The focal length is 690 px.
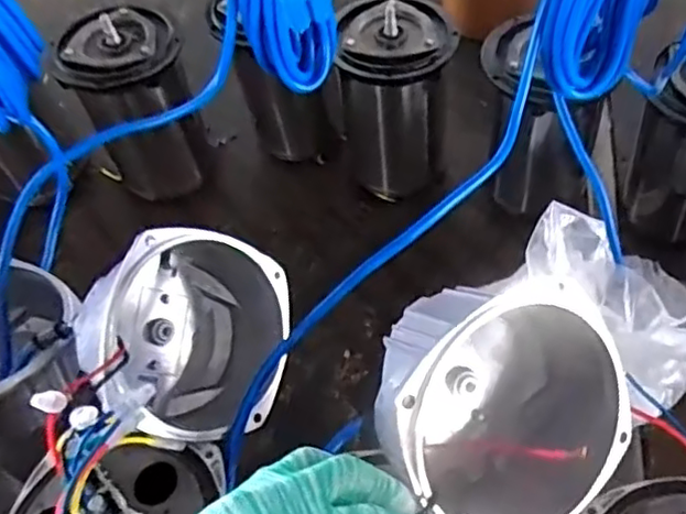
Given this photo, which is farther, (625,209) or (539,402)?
(625,209)

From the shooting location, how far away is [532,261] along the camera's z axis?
597 millimetres

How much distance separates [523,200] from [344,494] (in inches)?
22.62

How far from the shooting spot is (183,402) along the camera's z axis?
51.8 cm

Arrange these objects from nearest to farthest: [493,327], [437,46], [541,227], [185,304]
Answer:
1. [493,327]
2. [185,304]
3. [541,227]
4. [437,46]

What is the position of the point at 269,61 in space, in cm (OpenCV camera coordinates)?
(-5.5, -14.8, 53.3)

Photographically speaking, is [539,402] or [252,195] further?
[252,195]

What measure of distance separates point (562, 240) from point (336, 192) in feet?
1.273

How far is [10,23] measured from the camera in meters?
0.563

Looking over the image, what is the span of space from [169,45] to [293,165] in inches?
8.83

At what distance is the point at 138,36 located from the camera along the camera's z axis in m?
0.795

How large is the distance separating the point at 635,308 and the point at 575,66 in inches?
8.52

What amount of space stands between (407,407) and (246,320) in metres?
0.233

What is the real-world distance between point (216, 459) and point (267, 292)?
12.0cm

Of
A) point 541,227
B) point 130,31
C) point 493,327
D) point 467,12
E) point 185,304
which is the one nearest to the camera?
point 493,327

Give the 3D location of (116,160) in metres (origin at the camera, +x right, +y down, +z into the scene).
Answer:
(-0.278, -0.120, 0.892)

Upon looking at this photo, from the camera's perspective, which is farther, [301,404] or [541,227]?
[301,404]

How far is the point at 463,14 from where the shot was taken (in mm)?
1027

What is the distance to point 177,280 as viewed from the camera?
53.0 centimetres

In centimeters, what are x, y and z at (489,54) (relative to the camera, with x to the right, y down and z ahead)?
(15.5, -21.4, 71.9)

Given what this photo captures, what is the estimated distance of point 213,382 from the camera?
21.22 inches

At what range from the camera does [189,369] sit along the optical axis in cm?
53.1

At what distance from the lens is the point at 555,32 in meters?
0.470
